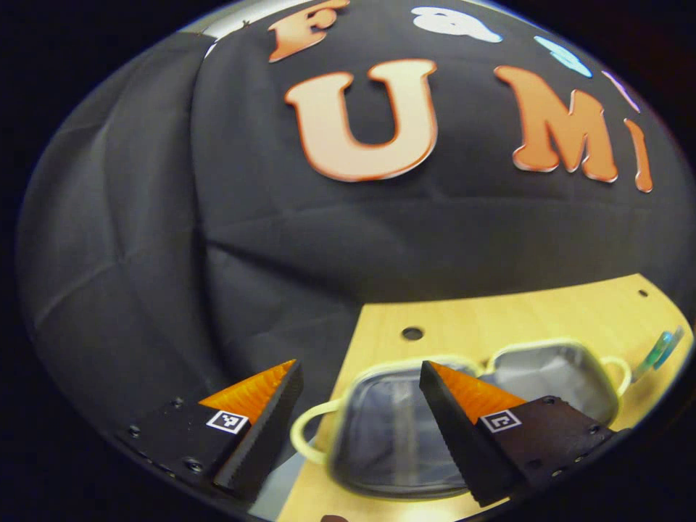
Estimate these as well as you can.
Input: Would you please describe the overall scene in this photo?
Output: A gripper with orange-lined fingers reaches over a light wooden table holding grey containers with pale yellow rims and handles. Behind the table hangs a creased black cloth decorated with large orange letters and some smaller white, blue and purple shapes. A small green and blue object lies near the right edge of the table.
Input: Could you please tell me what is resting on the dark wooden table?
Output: The table is actually light wood; grey containers with pale yellow rims are on it.
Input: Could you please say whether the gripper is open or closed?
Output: The gripper is open, with its two fingers spread apart.
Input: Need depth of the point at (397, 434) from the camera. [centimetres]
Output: 24.4 cm
